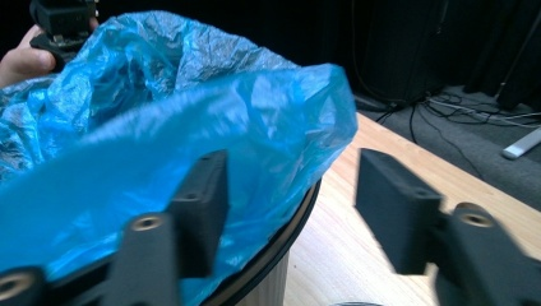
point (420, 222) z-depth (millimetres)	71
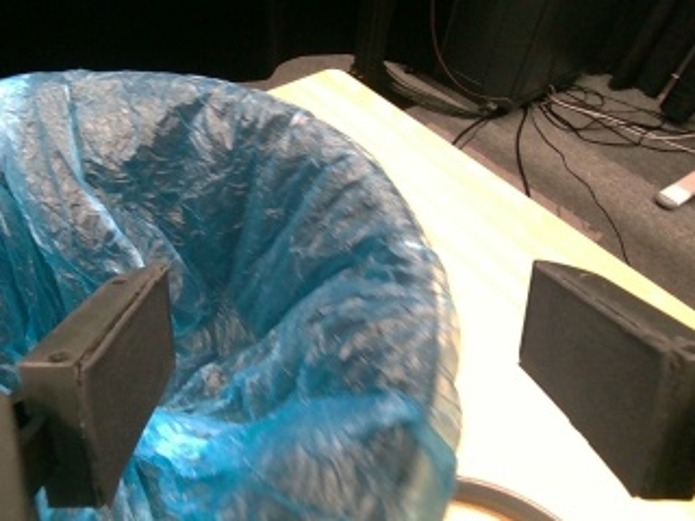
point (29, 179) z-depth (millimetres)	188
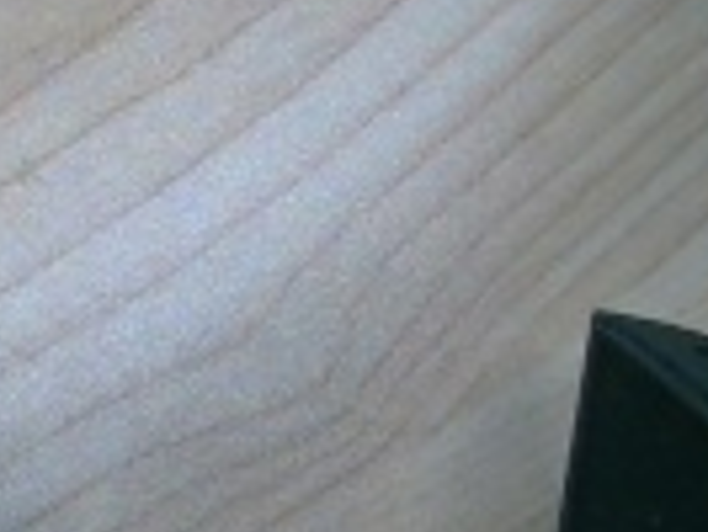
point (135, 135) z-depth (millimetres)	132
